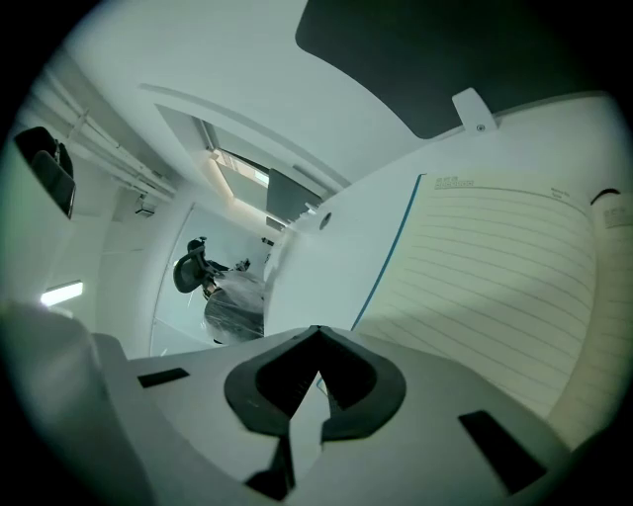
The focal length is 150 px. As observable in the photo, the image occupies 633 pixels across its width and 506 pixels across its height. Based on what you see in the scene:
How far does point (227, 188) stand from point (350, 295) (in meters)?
2.34

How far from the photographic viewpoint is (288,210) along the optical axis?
94.2 cm

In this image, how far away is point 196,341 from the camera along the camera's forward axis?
2.03 meters

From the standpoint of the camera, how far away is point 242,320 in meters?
0.62

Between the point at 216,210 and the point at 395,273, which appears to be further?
the point at 216,210

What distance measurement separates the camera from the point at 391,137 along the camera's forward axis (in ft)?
0.96

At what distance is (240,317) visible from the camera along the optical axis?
624 millimetres

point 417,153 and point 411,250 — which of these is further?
point 417,153

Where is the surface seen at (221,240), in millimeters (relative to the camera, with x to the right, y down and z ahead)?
(-1726, -205, 2317)

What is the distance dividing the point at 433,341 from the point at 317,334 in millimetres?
112

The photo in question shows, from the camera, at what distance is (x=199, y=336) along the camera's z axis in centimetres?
204.2

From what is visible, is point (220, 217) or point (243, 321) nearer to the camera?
point (243, 321)

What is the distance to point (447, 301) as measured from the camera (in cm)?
11.4

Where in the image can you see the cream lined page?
(495, 288)

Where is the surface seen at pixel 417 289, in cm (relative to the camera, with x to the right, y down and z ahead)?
(10.8, 4.1, 14.8)

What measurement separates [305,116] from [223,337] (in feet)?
2.87

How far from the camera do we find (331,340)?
8.7 cm

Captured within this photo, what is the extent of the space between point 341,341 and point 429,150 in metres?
0.31
